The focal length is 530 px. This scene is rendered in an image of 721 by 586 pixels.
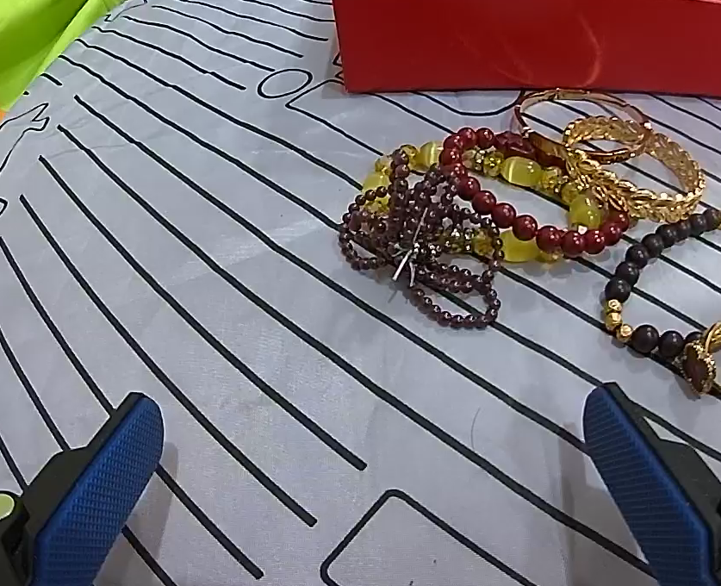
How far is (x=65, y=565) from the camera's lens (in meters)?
0.068

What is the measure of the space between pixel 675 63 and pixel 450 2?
0.345 ft

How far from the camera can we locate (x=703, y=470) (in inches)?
2.99

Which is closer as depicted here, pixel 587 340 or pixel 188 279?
pixel 587 340

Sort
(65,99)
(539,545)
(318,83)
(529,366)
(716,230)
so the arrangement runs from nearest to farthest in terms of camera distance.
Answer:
(539,545), (529,366), (716,230), (318,83), (65,99)

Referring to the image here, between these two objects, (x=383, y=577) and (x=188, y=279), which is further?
(x=188, y=279)

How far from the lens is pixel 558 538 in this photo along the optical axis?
0.109 m

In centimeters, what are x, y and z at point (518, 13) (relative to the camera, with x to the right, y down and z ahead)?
(6.1, -10.7, 17.7)

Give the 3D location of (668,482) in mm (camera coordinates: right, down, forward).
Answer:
(52, 34, 76)

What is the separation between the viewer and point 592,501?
0.368 ft

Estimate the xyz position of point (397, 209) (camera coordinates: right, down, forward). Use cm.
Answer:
(1.1, -2.5, 15.8)

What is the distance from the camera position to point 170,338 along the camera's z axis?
0.500 feet

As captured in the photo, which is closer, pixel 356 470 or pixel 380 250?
pixel 356 470

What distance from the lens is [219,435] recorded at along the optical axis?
0.133 meters

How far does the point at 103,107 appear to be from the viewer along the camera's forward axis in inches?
9.33

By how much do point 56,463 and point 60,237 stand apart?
126 millimetres

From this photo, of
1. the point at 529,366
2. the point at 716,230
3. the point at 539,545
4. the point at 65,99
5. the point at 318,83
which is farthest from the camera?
the point at 65,99

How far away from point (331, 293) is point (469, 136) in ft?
0.243

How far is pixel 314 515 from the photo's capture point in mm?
119

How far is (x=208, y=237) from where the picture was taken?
0.176 m

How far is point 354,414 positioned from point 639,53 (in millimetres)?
184

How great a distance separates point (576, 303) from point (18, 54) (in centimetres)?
39.7

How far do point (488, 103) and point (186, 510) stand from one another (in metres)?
0.186
